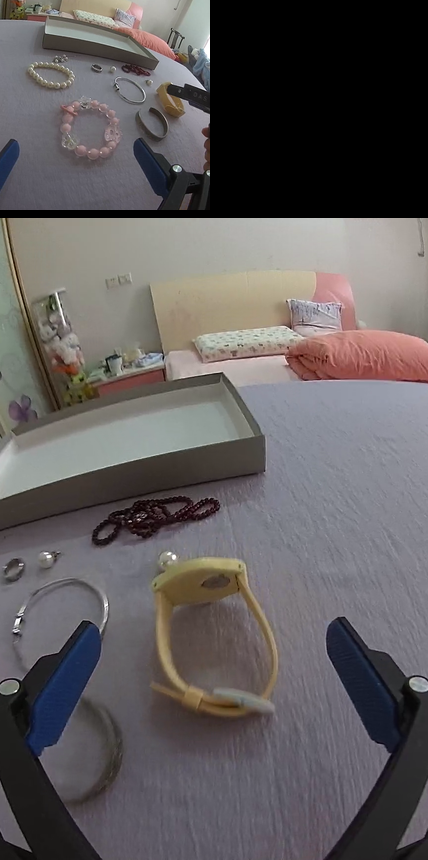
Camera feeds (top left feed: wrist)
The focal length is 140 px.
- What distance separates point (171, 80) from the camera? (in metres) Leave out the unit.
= 0.426
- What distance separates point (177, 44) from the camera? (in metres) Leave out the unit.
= 2.584
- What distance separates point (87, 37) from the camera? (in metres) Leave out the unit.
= 0.393
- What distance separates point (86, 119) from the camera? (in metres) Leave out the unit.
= 0.174
